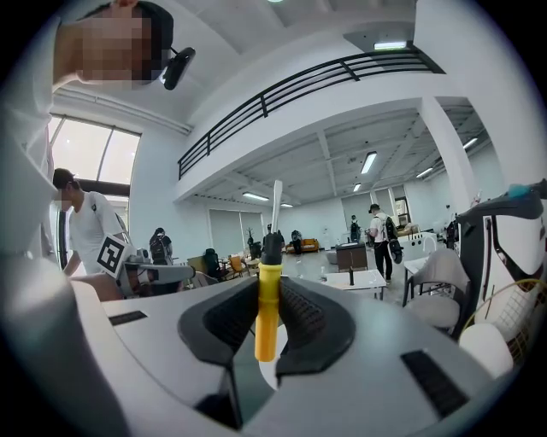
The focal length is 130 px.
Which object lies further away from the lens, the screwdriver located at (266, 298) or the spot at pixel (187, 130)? Comparing the spot at pixel (187, 130) and the screwdriver located at (266, 298), the more distant object is the spot at pixel (187, 130).
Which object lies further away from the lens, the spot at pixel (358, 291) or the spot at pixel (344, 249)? Comparing the spot at pixel (344, 249) and the spot at pixel (358, 291), the more distant object is the spot at pixel (344, 249).
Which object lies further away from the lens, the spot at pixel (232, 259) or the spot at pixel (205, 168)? Comparing the spot at pixel (205, 168) and the spot at pixel (232, 259), the more distant object is the spot at pixel (232, 259).
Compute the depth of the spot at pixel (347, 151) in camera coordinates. The distance between the camera and the spot at pixel (347, 151) comes out to 2.39 metres.
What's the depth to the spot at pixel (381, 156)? The spot at pixel (381, 156) lies at roughly 2.67 metres from the camera.
